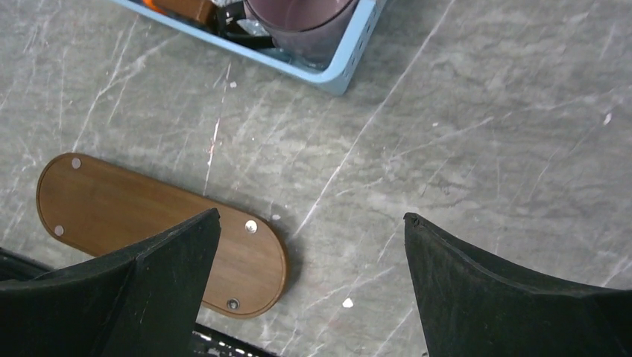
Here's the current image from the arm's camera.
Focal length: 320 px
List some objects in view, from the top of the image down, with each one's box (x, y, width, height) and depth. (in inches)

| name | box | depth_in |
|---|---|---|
| blue plastic bin | [110, 0, 275, 95] | 9.5 |
| dark purple mug | [217, 0, 141, 67] | 8.7 |
| brown wooden board | [37, 153, 251, 165] | 13.5 |

